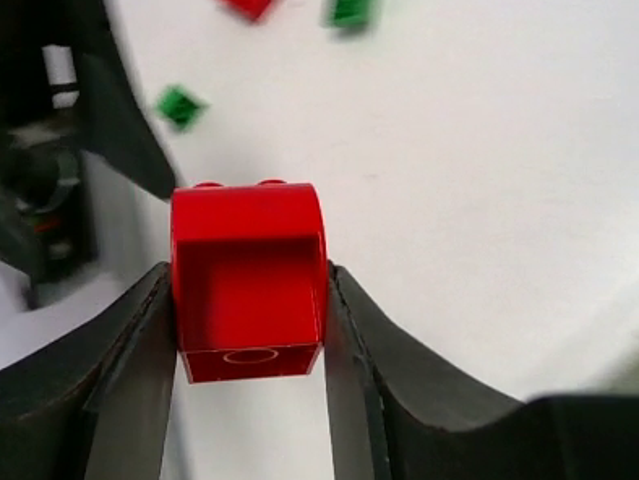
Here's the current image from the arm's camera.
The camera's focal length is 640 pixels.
Looking at the point at (492,302) and the point at (427,417), the one further back is the point at (492,302).
Looking through the camera, the point at (390,385) is about 8.2 cm away.
The point at (208,446) is at a depth of 44.8 cm.
